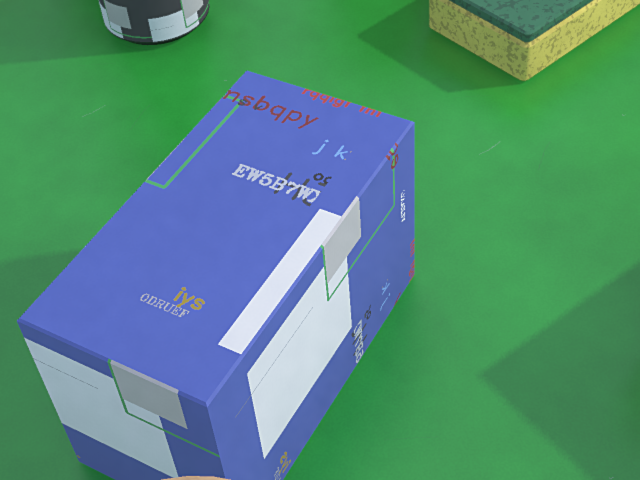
Query: What's the depth to the spot at (26, 216)? (Unit: centimetres)
Result: 44 centimeters
Query: Work out how far the box at (232, 288) is from the camera's viewpoint. (Unit: centimetres)
Result: 31 centimeters
Query: Who's farther from the camera here, the spot at (39, 153) or the spot at (83, 266)?
Result: the spot at (39, 153)
Query: What distance is the spot at (425, 168) from the camera at? (Unit: centimetres)
Result: 45 centimeters
Query: Let me know the depth of the spot at (128, 391). (Unit: centimetres)
Result: 30 centimeters
Query: Camera distance of the spot at (244, 307)? (Unit: centimetres)
Result: 30 centimeters
